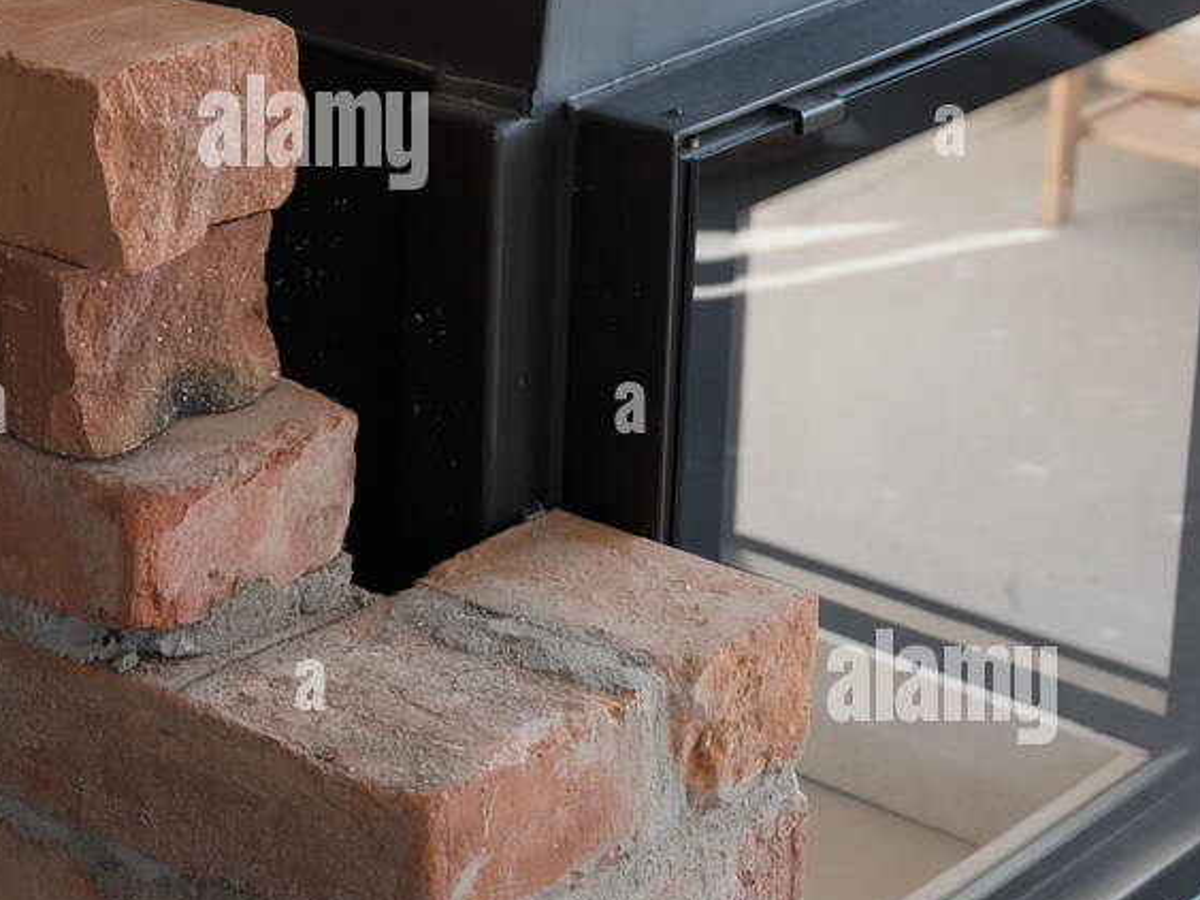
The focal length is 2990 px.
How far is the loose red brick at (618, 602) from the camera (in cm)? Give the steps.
Endpoints: (492, 536), (795, 766)
True size ≈ 13.5 cm
Size in the image = √((795 − 492)² + (766 − 536)²) = 380 px
Depth = focal length × true size / size in the image = 2990 × 13.5 / 380 = 106.2 cm
